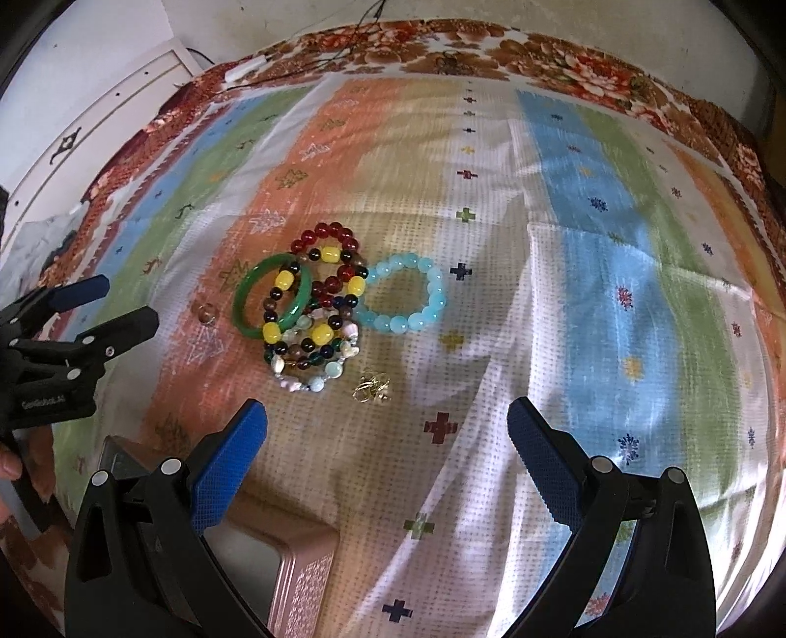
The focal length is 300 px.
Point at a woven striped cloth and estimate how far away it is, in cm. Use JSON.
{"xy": [579, 305], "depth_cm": 18.9}
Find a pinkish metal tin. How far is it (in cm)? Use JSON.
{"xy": [290, 565], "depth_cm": 8.3}
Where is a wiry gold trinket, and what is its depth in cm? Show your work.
Position in the image: (371, 388)
Edge pixels: (356, 386), (389, 386)
Size in pixels = 389 - 356 = 33 px
Real size ~ 2.1 cm
Distance = focal length * real size / size in pixels = 300 * 2.1 / 33 = 19.1 cm
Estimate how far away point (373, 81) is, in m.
0.430
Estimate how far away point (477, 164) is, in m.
0.275
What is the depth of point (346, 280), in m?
0.223
